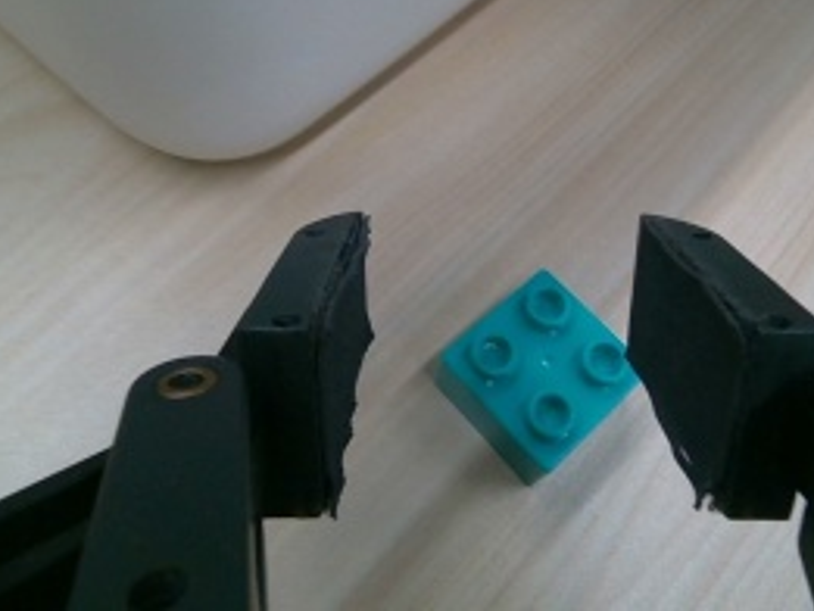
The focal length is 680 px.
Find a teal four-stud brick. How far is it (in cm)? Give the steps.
Pixel: (534, 375)
Edges: (480, 428), (593, 315)
Size in the image = sqrt((593 - 480)^2 + (428 - 315)^2) = 160 px
Physical size ≈ 3.4 cm
Distance = focal length * physical size / size in the image = 680 * 3.4 / 160 = 14.4 cm
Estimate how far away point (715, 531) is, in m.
0.144
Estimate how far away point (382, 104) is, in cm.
19.2
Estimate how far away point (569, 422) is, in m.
0.133
